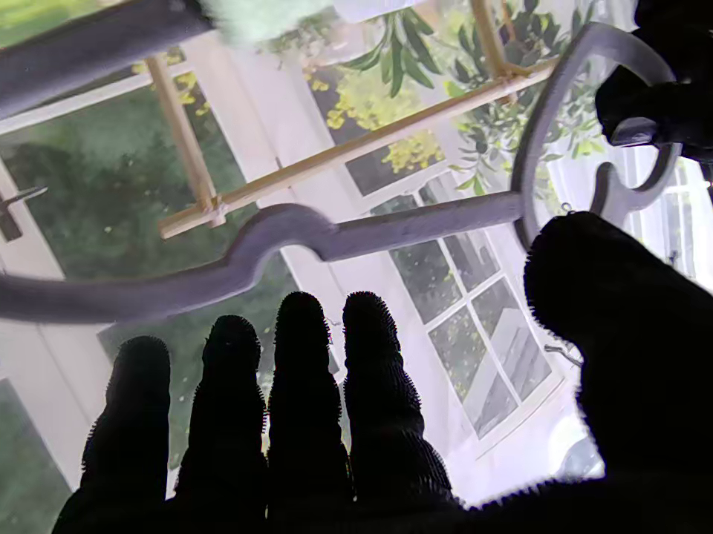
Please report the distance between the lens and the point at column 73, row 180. 15.0 in
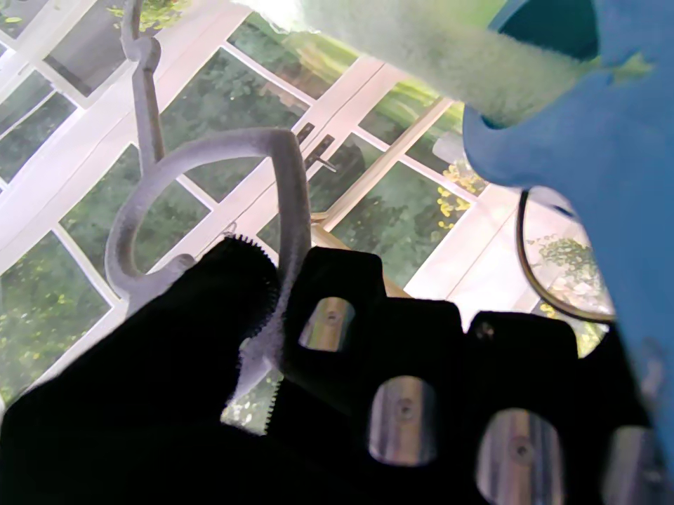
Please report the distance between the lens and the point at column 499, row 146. 3.3 in
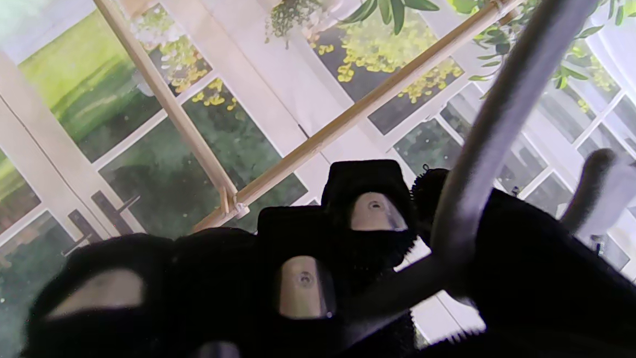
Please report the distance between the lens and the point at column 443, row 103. 17.9 in
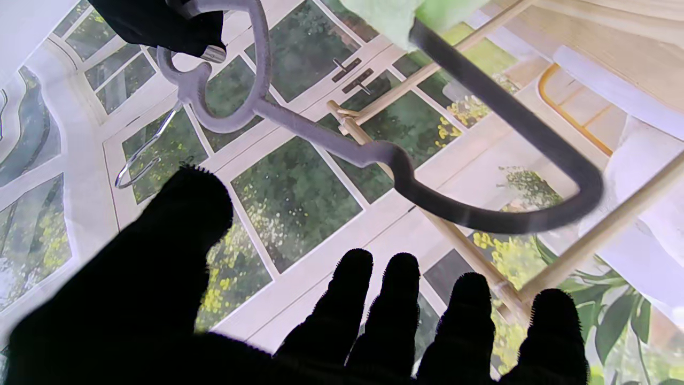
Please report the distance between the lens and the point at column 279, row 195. 20.9 in
